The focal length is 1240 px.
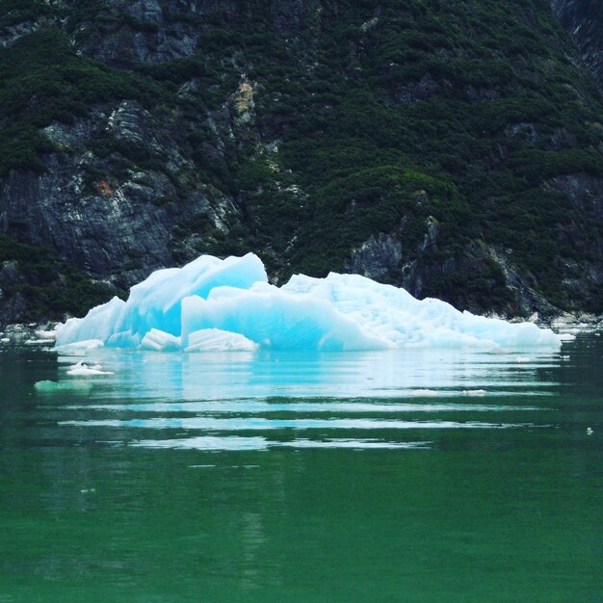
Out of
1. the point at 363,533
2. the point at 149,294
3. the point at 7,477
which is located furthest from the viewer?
the point at 149,294

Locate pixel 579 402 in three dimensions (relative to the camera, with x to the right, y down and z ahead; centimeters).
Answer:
(637, 231, 2850)

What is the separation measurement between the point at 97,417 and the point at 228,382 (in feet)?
31.5

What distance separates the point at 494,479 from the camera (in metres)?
17.1

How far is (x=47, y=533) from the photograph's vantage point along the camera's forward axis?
13859 millimetres

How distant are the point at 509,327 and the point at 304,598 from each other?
49.5 meters

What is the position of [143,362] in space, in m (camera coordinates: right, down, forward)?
(-5.81, 2.24, 45.56)

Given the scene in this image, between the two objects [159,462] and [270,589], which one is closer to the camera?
[270,589]

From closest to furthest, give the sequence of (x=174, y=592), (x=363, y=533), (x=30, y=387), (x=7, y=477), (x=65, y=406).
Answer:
(x=174, y=592) < (x=363, y=533) < (x=7, y=477) < (x=65, y=406) < (x=30, y=387)

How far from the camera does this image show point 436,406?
2688 cm

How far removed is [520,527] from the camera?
45.9ft

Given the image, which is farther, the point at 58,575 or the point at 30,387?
the point at 30,387

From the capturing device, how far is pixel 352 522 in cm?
1422

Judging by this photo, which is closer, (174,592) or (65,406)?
(174,592)

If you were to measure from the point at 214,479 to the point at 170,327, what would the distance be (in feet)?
129

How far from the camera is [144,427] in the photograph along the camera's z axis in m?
23.1

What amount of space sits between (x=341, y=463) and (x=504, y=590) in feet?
23.4

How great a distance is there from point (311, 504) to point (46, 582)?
14.1ft

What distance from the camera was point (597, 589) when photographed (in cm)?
1148

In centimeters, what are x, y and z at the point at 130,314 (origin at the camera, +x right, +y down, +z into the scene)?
(-785, 60, 5703)

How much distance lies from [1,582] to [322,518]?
4.06 metres

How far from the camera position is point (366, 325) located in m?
56.0

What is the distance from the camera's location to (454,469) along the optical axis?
17.9 meters
